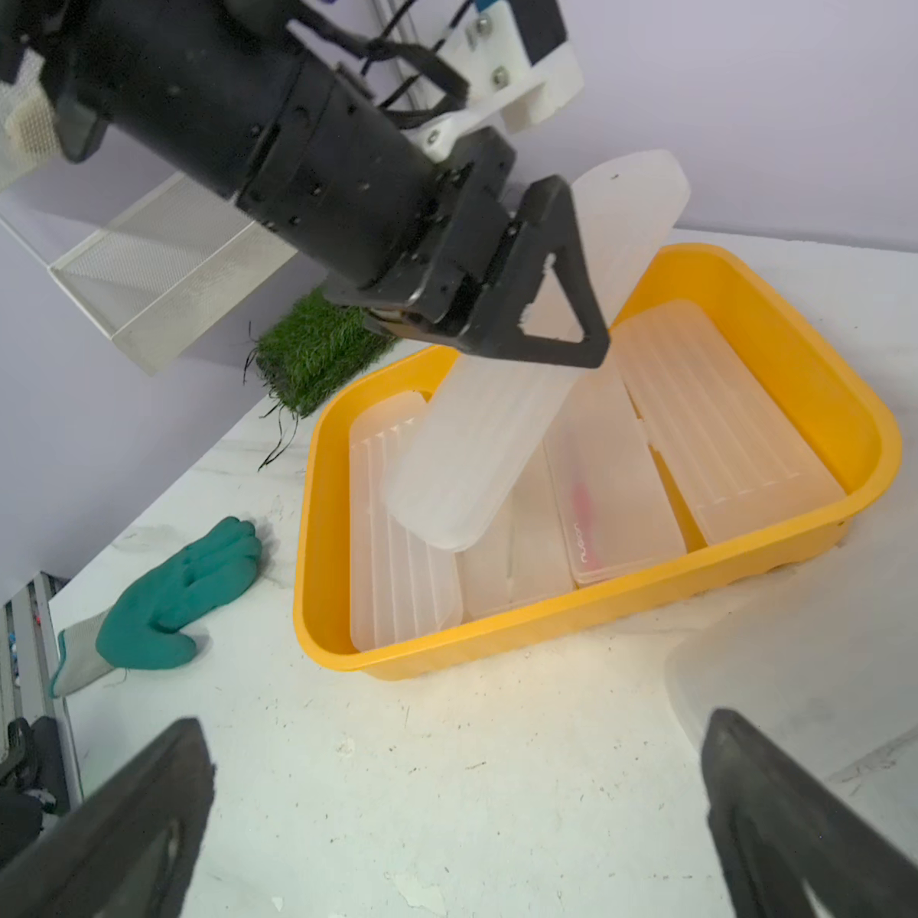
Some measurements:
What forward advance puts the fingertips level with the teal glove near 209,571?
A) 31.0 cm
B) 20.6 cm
A

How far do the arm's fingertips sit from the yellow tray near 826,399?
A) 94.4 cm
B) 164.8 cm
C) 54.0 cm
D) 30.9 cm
D

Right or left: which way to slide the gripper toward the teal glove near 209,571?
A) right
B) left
B

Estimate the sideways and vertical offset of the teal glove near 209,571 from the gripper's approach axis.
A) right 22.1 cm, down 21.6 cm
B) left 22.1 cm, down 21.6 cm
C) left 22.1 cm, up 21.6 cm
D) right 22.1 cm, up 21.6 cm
B

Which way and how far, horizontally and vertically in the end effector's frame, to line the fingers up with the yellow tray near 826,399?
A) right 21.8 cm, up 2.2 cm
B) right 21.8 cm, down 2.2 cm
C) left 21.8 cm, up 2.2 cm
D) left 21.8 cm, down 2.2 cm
B

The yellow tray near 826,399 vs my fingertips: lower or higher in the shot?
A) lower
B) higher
B

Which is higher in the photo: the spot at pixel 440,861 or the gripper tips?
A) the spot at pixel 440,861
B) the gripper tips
B

